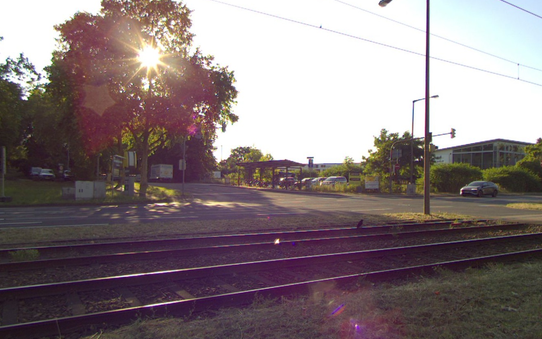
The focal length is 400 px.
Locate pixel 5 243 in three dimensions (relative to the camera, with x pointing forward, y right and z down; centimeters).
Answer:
(816, -568, 151)

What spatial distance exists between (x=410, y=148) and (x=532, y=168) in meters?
33.3

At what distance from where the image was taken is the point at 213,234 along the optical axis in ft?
33.4

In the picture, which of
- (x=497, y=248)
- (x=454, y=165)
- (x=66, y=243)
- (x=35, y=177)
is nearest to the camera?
(x=66, y=243)

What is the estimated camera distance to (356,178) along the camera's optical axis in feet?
146

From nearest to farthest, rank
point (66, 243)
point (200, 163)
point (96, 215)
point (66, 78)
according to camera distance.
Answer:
1. point (66, 243)
2. point (96, 215)
3. point (66, 78)
4. point (200, 163)

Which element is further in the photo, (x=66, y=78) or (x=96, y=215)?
(x=66, y=78)

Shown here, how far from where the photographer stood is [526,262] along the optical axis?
7109 mm

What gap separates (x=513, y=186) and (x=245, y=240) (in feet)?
212

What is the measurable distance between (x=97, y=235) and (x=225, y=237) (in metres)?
3.14

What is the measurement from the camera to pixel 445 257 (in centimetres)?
837

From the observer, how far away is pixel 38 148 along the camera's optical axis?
2862 inches

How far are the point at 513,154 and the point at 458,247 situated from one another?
81.8 meters

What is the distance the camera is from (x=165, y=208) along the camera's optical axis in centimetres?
1917

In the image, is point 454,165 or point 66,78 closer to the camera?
point 66,78

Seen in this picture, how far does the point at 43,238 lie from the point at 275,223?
6.55m

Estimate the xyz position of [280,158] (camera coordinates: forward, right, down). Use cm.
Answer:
(5051, 117, -134)

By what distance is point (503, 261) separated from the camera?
8.04 meters

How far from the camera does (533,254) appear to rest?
8.81m

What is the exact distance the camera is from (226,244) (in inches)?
340

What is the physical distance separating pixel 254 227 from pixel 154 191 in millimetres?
23922

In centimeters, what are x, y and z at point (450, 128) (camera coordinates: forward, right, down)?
(3823, 1641, -358)
